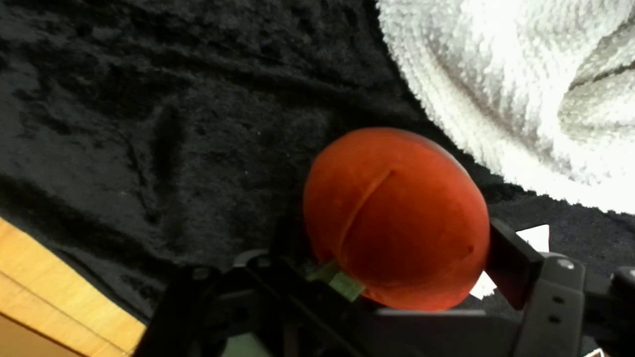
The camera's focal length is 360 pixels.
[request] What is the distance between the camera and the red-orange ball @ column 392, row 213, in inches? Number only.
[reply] 5.2
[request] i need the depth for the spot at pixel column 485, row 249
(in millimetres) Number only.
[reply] 135
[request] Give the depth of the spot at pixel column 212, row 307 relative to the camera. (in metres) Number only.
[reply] 0.098
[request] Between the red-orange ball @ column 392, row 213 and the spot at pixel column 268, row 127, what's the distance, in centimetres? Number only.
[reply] 7.5
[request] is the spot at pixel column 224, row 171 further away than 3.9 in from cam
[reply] yep
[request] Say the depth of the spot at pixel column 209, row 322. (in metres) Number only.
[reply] 0.095
